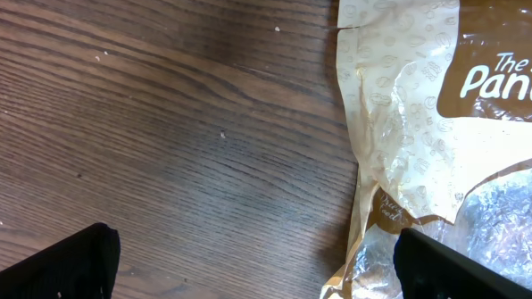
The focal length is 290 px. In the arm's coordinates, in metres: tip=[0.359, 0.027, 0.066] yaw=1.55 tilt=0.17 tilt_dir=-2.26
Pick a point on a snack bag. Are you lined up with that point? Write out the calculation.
Snack bag: at (437, 45)
Where the gripper would land: (269, 154)
Gap right in the image: about 0.066 m
Gap up in the image: about 0.060 m
Image right, in the arm's axes = (cos(yaw), sin(yaw)) = (cos(1.55), sin(1.55)) = (0.021, 1.000)
Image up, in the arm's axes = (-sin(yaw), cos(yaw)) = (-1.000, 0.021)
Move = gap right * image right + gap up * image up = 0.066 * (0.021, 1.000) + 0.060 * (-1.000, 0.021) = (-0.059, 0.067) m
New position = tip + move = (0.359, 0.027) + (-0.059, 0.067) = (0.300, 0.094) m
Distance to move = sqrt((-0.059)^2 + 0.067^2) = 0.089 m
Lined up (within 0.02 m)? 0.089 >= 0.02, so no
